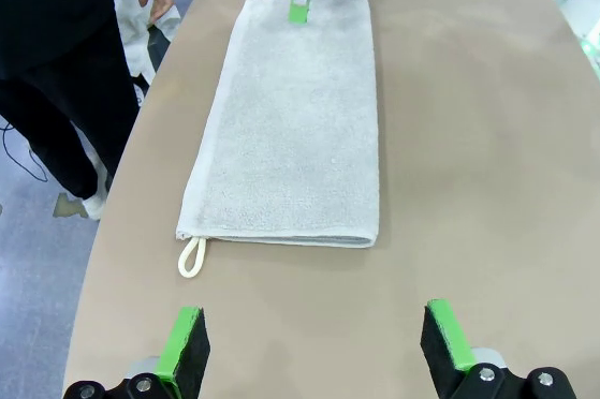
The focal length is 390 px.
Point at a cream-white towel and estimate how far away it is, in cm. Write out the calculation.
Pixel: (293, 123)
Opposite edges: (203, 136), (377, 130)
Span in pixels = sqrt((377 - 203)**2 + (136 - 130)**2) = 174 px
Real span ~ 17.8 cm
Distance = focal length * real span / span in pixels = 390 * 17.8 / 174 = 39.9 cm
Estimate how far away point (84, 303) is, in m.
0.307
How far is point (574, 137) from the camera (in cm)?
37.9
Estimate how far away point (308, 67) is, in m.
0.429
